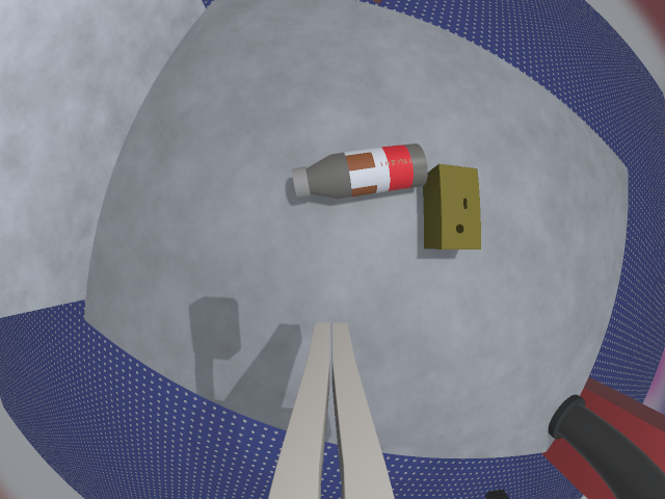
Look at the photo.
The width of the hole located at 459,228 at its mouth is 0.9 centimeters.
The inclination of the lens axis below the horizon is 89 degrees.
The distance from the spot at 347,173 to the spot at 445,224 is 10.0 centimeters.
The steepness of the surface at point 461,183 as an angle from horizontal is 0 degrees.
